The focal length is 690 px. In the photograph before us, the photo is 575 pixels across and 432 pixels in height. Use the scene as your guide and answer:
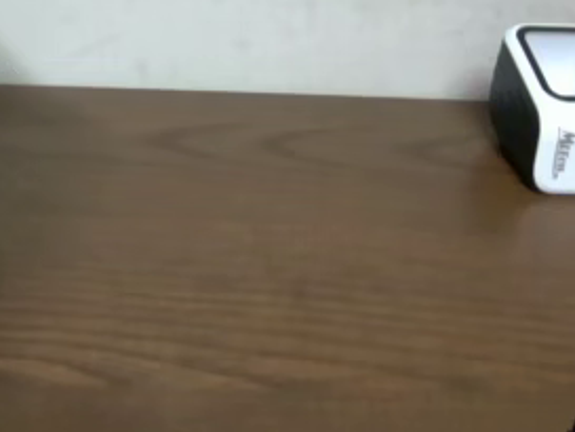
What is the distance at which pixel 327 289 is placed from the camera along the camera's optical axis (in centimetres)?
39.1

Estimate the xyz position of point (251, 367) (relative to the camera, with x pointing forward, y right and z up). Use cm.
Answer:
(33.5, -1.8, -7.4)

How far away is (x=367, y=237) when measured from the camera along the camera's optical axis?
43.7 cm

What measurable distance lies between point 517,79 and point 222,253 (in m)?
0.244

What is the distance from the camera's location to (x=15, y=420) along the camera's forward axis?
29.5 cm

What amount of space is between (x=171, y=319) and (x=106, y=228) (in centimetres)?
9.4

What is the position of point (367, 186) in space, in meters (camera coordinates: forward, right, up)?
(0.491, 0.056, 0.021)

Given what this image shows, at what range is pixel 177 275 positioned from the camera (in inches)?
15.34

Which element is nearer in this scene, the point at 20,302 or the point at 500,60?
the point at 20,302

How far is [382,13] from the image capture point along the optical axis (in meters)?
0.575

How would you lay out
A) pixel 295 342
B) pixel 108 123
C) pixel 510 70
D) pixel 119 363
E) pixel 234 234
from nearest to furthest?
pixel 119 363
pixel 295 342
pixel 234 234
pixel 510 70
pixel 108 123

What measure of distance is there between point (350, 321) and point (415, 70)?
1.020 feet

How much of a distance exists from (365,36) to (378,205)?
185 millimetres

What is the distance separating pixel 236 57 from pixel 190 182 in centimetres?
15.6

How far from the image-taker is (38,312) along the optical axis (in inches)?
13.87

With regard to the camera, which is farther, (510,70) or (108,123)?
(108,123)

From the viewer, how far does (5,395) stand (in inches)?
12.01

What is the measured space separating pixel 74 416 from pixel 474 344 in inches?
7.98

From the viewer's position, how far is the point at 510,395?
13.23 inches

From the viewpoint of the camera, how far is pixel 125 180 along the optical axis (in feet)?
1.541

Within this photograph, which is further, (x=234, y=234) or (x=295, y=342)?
(x=234, y=234)

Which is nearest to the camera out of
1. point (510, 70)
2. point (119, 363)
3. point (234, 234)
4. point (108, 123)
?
point (119, 363)

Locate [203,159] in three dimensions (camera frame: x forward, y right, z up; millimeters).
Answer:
(504, -63, 42)
